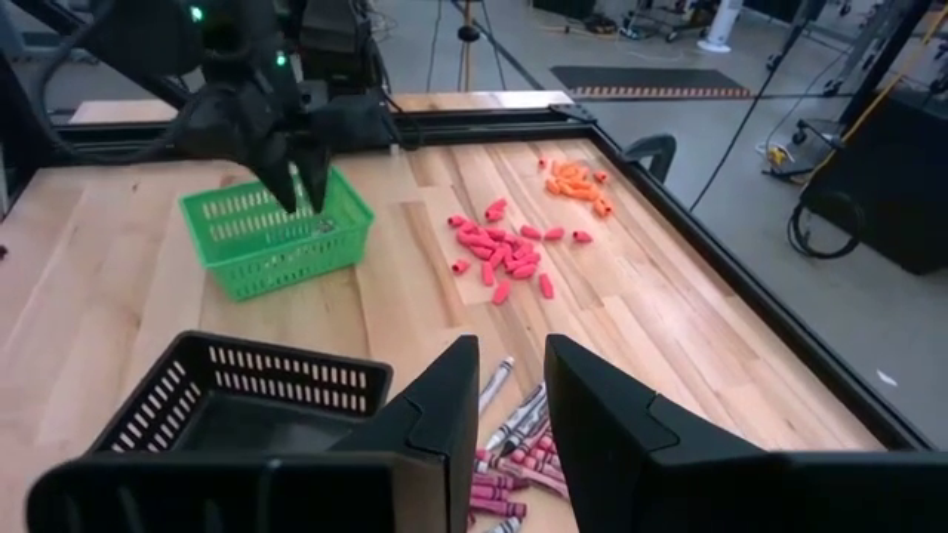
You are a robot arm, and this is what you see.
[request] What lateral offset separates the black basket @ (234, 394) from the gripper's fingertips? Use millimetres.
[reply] Best guess: 190 millimetres left.
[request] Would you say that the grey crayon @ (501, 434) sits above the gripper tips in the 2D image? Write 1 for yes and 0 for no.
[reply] 0.
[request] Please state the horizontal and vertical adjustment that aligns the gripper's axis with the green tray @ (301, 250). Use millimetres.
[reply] You'd move 163 millimetres left and 77 millimetres down.
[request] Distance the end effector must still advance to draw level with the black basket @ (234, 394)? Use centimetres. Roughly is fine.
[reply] Looks like 21 centimetres.
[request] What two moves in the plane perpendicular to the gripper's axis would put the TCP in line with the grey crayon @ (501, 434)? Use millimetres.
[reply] Go 10 millimetres right and 184 millimetres down.
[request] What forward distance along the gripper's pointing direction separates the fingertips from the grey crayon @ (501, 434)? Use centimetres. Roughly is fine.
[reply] 20 centimetres along the approach axis.
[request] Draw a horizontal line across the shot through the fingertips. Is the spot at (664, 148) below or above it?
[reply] The spot at (664, 148) appears above the fingertips in the shot.
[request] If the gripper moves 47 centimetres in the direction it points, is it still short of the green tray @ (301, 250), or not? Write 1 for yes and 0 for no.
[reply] 0
